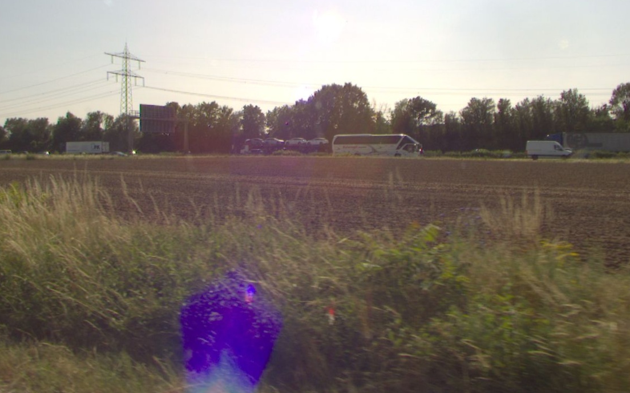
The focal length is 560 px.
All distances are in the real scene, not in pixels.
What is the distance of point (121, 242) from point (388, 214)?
27.9ft

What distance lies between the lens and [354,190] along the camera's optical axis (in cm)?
2205

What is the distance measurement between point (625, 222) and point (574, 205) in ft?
12.8

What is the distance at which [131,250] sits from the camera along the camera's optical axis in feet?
19.5

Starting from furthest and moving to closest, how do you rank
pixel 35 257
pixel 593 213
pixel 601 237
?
pixel 593 213 → pixel 601 237 → pixel 35 257

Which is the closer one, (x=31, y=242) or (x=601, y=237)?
(x=31, y=242)

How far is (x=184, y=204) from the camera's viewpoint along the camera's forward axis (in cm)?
1576

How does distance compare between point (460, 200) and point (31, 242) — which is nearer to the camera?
point (31, 242)

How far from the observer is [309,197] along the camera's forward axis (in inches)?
729

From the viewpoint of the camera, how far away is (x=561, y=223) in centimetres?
1305

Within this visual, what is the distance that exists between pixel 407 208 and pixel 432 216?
1.55 metres

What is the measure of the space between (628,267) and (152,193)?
14724mm

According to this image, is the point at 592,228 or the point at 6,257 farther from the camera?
the point at 592,228

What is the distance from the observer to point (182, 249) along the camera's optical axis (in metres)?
6.29

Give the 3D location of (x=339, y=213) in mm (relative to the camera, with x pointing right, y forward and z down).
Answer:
(573, 14047, 396)

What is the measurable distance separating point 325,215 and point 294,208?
1.57 m

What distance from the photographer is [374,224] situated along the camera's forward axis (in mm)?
12263

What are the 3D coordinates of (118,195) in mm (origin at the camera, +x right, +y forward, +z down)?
(-6487, 18101, -27)

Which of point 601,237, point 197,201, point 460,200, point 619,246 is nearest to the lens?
point 619,246

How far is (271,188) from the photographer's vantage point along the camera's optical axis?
73.3ft

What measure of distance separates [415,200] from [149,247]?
12.7 meters

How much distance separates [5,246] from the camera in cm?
610

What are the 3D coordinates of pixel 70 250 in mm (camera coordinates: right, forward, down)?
(-2606, 5826, 556)
